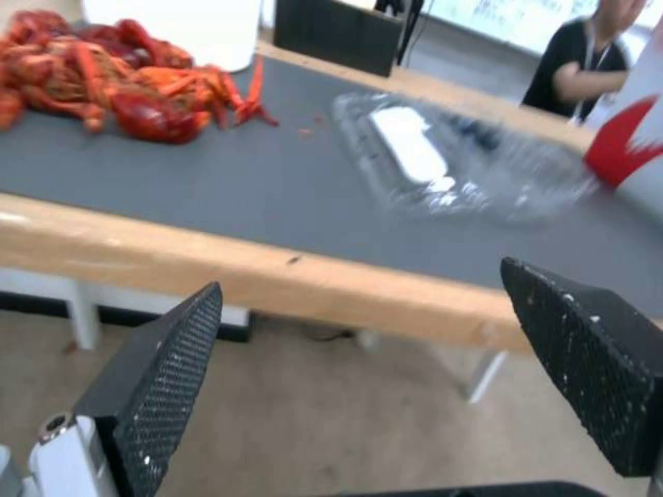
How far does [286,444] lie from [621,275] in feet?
2.719

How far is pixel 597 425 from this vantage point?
76mm

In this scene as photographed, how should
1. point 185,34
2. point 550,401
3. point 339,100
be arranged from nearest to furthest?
point 185,34 → point 339,100 → point 550,401

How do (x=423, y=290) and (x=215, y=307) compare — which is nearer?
(x=215, y=307)

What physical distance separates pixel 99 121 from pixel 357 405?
39.13 inches

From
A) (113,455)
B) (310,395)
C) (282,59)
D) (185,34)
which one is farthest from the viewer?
(310,395)

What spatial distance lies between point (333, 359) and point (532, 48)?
2643mm

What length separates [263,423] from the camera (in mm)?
956

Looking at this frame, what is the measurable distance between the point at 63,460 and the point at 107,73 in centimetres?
27.0

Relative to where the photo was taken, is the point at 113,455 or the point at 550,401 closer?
the point at 113,455

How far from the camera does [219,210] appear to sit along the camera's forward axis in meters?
0.215

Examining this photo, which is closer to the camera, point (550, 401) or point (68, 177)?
point (68, 177)

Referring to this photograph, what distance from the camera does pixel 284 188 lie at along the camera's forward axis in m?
0.257

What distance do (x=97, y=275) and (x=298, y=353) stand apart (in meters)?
1.020

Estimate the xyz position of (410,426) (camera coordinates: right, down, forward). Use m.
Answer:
(0.260, 0.425, 1.095)

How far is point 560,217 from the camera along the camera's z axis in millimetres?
382

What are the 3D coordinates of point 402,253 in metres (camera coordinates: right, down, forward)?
(0.050, 0.000, 0.238)

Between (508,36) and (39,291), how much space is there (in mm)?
3097

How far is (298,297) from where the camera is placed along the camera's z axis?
0.190 m

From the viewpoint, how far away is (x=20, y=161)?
0.193 m

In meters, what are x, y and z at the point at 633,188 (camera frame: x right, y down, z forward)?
(0.405, -0.065, 0.446)

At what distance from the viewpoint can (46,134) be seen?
21.9 cm

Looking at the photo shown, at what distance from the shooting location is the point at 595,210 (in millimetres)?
435
